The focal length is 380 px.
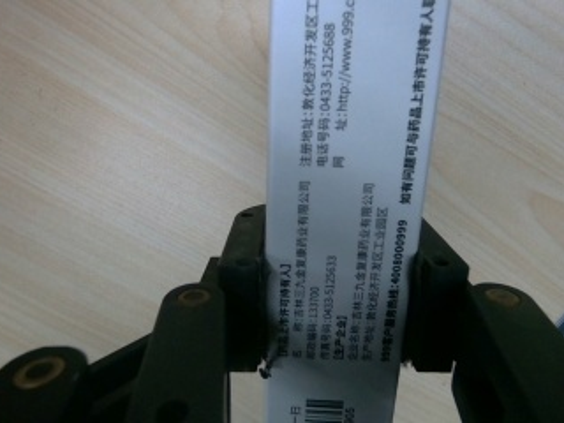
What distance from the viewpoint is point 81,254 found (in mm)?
196

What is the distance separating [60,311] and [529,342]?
21.9 centimetres

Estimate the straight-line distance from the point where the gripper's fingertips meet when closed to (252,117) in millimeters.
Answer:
85

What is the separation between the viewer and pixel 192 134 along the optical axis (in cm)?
17.8

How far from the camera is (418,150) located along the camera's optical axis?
2.83 inches

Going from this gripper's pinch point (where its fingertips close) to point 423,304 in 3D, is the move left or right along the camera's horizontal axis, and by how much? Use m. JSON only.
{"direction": "right", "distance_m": 0.017}

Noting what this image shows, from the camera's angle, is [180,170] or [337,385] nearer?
[337,385]

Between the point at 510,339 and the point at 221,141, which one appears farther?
the point at 221,141

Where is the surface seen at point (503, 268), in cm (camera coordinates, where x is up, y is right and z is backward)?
(-2.9, 11.3, -19.2)

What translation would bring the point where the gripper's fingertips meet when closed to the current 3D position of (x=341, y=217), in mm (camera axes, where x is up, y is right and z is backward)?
(7, 1, 36)

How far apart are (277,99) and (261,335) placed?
0.161ft

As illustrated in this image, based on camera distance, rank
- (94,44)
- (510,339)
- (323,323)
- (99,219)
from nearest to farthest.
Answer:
(510,339)
(323,323)
(94,44)
(99,219)

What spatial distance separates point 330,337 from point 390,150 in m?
0.043

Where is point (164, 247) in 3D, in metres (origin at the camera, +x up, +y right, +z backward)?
(-0.018, -0.059, -0.194)

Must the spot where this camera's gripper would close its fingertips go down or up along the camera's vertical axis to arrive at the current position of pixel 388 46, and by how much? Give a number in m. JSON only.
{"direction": "up", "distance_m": 0.037}

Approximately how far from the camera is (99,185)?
0.186 meters

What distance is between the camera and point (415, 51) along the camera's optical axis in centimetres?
6.7

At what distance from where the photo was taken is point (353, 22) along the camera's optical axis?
66mm

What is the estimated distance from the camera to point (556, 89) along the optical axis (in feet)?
0.550

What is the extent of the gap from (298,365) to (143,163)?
5.17 inches

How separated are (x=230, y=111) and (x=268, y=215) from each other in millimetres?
109

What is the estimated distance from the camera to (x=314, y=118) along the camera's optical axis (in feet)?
0.234

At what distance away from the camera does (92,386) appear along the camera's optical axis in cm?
6.0

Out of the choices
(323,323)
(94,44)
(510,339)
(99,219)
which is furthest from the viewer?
(99,219)

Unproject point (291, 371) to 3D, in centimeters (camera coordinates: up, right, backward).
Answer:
(-3.7, 0.2, -8.8)

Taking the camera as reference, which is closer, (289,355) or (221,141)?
(289,355)
